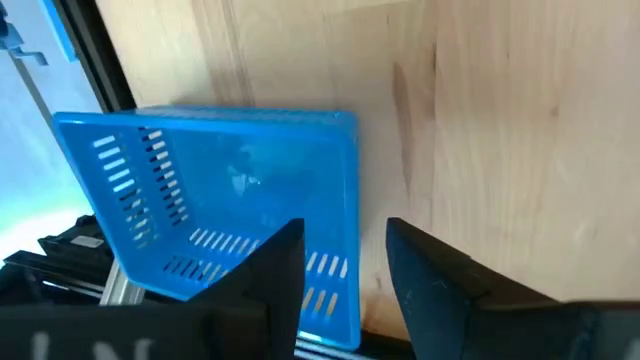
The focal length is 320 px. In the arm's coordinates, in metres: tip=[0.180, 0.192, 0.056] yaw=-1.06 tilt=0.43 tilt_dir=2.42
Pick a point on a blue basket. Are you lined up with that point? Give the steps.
Blue basket: at (198, 175)
Spot straight below the gripper: (389, 162)
Offset right in the image ≈ -0.123 m
Offset up in the image ≈ -0.031 m
Image right, in the arm's axes = (cos(yaw), sin(yaw)) = (cos(-1.06), sin(-1.06)) = (0.489, -0.872)
Image up, in the arm's axes = (-sin(yaw), cos(yaw)) = (0.872, 0.489)
Move = offset right * image right + offset up * image up = -0.123 * (0.489, -0.872) + (-0.031) * (0.872, 0.489) = (-0.087, 0.092) m
Target = tip + move = (0.180, 0.192) + (-0.087, 0.092) = (0.093, 0.284) m
Length of the move = sqrt((-0.087)^2 + 0.092^2) = 0.127 m
Lined up (within 0.02 m)? 0.127 >= 0.02, so no
